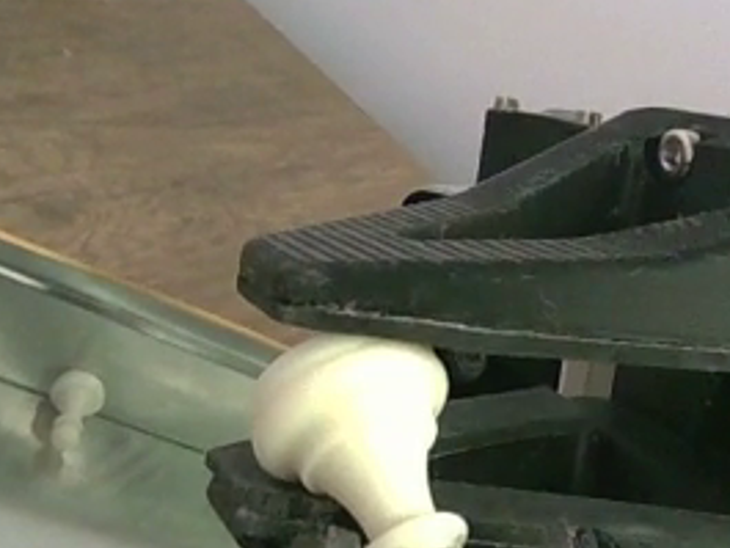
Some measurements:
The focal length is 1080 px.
**100 cm — is the surface at x=59, y=95 closer than that to the camera? Return JSON.**
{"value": true}

**How far is the surface at x=163, y=119 to the small cream pawn at x=73, y=406 (centimetres)? Return JSON.**
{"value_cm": 20.9}

**What distance is the small cream pawn at x=73, y=406 from the camera at (centimetres)? Return JSON.**
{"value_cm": 33.0}

**What's the depth to the surface at x=626, y=464 (centimetres)? Return JSON.**
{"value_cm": 14.4}

**For my depth test, please say which of the surface at x=433, y=130 and the surface at x=563, y=213 is the farther object. Return JSON.**
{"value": "surface at x=433, y=130"}

